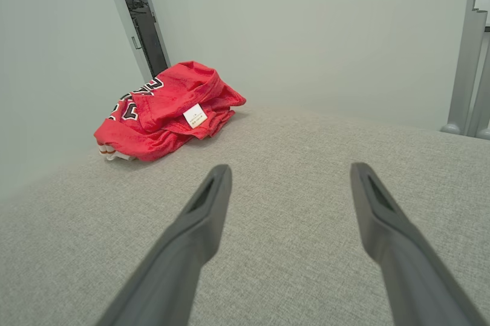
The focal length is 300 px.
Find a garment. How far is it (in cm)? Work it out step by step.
Pixel: (165, 110)
Endpoints: (104, 156), (223, 81)
Span in the image = sqrt((223 - 104)**2 + (156 - 81)**2) = 141 px
Physical span ~ 19.4 cm
Depth = focal length * physical span / span in the image = 300 * 19.4 / 141 = 41.3 cm
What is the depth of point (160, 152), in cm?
39.2
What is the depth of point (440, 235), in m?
0.224
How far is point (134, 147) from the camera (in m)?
0.380
